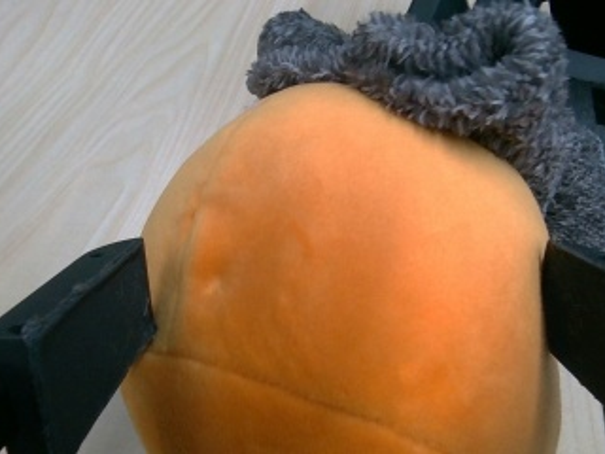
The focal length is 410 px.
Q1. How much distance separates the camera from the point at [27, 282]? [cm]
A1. 18.1

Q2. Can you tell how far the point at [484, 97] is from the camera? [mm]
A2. 93

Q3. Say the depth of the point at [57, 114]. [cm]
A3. 23.8

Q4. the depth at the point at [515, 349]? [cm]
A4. 7.7

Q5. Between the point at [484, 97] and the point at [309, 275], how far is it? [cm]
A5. 5.8

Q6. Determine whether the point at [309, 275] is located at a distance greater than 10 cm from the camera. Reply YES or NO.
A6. NO.

